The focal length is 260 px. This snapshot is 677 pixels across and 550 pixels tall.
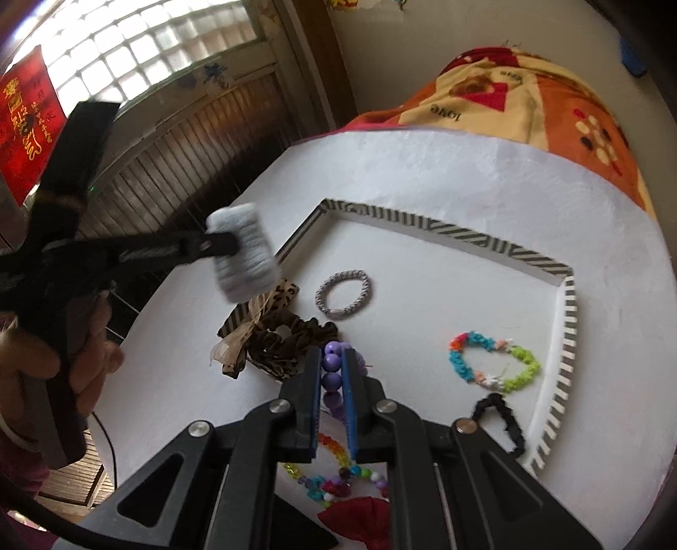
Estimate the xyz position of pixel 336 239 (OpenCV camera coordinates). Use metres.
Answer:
(0.013, -0.065, 0.336)

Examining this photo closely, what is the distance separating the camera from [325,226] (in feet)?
1.146

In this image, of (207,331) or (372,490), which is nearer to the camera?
(372,490)

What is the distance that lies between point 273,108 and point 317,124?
0.174 meters

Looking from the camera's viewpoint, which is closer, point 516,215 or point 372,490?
point 372,490

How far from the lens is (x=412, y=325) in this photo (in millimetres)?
244

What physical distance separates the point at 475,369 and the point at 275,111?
0.692 m

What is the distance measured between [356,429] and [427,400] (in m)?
0.162

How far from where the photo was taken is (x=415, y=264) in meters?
0.281

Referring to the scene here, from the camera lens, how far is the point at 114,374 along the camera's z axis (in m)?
0.318

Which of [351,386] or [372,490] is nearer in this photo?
[351,386]

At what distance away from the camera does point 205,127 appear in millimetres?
435

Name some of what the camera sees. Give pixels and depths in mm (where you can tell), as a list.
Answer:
- multicoloured bracelet (493, 358)
- red scrunchie (360, 518)
- black scrunchie (505, 414): 163 mm
- purple bead bracelet (331, 368)
- grey braided hair tie (343, 294)
- tray (466, 239): 259 mm

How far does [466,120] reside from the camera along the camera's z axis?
31.6 centimetres

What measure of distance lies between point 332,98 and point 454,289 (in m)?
0.691

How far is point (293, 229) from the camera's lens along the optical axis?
0.374 meters

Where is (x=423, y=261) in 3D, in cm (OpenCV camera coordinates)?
(11.1, -3.1, 28.1)

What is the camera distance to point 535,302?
0.699 feet
